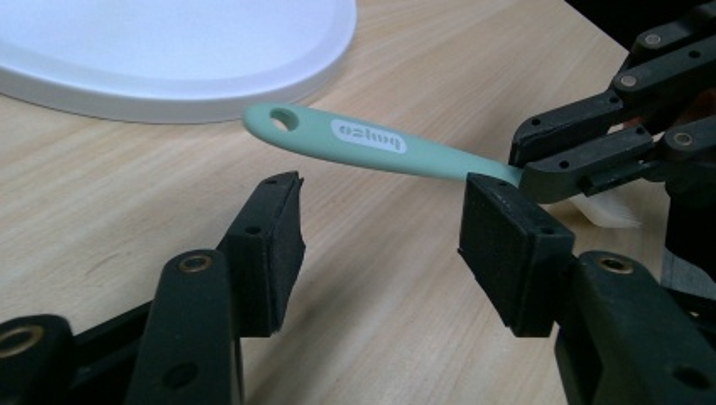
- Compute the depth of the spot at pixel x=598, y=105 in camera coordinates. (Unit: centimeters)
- 13.1 centimeters
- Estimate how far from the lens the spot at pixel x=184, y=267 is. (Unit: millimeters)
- 69 millimeters
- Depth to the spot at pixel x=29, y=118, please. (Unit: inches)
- 4.7 inches
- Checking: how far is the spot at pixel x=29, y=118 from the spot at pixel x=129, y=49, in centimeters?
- 4.1 centimeters
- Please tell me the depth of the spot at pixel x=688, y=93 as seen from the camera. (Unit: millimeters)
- 140 millimeters
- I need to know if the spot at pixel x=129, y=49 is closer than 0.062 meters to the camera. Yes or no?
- no
